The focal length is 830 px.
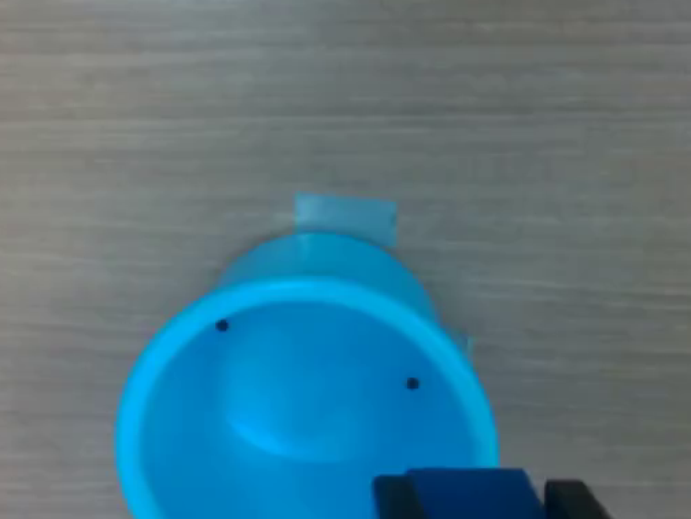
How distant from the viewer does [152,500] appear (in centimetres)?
22.7

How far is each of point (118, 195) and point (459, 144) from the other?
4.44 inches

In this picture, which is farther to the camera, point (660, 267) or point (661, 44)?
point (660, 267)

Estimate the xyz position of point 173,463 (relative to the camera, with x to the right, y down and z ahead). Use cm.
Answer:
(-5.0, 5.9, 24.4)

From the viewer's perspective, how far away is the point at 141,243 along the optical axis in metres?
0.28

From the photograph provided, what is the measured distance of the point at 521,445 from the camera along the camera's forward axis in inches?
11.78

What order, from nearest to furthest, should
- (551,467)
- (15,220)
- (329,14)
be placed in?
(329,14) < (15,220) < (551,467)

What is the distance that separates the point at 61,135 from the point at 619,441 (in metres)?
0.21

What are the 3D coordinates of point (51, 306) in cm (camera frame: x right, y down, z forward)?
(-10.1, 1.6, 28.7)

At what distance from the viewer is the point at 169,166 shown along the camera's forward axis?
271mm

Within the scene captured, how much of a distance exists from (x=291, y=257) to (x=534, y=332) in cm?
9.2

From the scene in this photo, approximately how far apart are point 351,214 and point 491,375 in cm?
7.4

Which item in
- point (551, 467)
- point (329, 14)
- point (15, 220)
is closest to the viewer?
point (329, 14)

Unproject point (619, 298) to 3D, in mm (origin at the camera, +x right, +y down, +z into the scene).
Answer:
(90, 13, 282)

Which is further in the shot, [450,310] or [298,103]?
[450,310]

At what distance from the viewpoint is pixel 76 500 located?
0.31 metres

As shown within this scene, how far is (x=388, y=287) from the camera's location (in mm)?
234

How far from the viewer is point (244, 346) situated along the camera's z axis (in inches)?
11.24

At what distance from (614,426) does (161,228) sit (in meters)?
0.17

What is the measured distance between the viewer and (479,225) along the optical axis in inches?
10.82

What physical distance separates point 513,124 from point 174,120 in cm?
10.7

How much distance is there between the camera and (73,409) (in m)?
0.30

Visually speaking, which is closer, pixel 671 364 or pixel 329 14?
pixel 329 14
